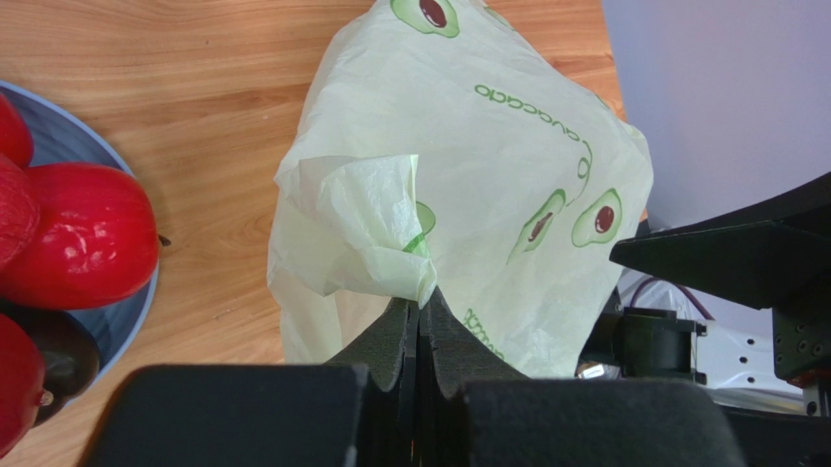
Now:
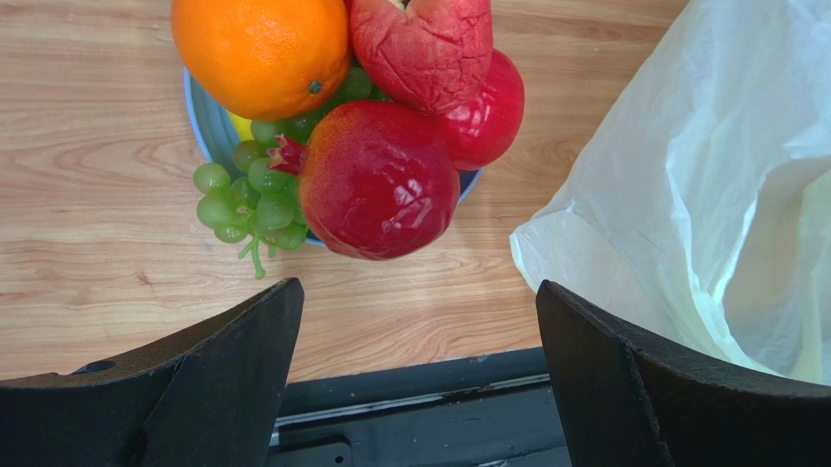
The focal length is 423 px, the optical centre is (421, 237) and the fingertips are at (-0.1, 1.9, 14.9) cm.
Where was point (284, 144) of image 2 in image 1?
out of view
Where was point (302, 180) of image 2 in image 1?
out of view
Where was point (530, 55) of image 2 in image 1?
[188, 142]
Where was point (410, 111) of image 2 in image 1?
out of view
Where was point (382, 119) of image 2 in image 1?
out of view
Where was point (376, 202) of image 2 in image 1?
out of view
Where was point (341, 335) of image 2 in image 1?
out of view
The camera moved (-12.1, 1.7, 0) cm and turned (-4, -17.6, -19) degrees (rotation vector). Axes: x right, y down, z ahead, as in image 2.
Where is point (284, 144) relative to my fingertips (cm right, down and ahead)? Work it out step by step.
In image 1: out of view, so can't triangulate
Depth ≈ 17.9 cm
Right of the camera = (x − centre x) × depth / focal length = (284 − 421) × 17.9 / 423 = -5.8 cm
Down from the camera = (y − centre y) × depth / focal length = (144 − 237) × 17.9 / 423 = -3.9 cm
Offset = (right, down, depth) − fingertips = (-5.8, -3.9, 17.9) − (-0.1, 1.9, 14.9) = (-5.7, -5.8, 3.0) cm
Would closing now pinch that exact spot? no
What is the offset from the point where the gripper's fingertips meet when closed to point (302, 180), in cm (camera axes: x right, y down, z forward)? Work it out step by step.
In image 1: out of view, so can't triangulate
Depth ≈ 18.1 cm
Right of the camera = (x − centre x) × depth / focal length = (302 − 421) × 18.1 / 423 = -5.1 cm
Down from the camera = (y − centre y) × depth / focal length = (180 − 237) × 18.1 / 423 = -2.4 cm
Offset = (right, down, depth) − fingertips = (-5.1, -2.4, 18.1) − (-0.1, 1.9, 14.9) = (-5.0, -4.3, 3.2) cm
Would closing now pinch that exact spot? no
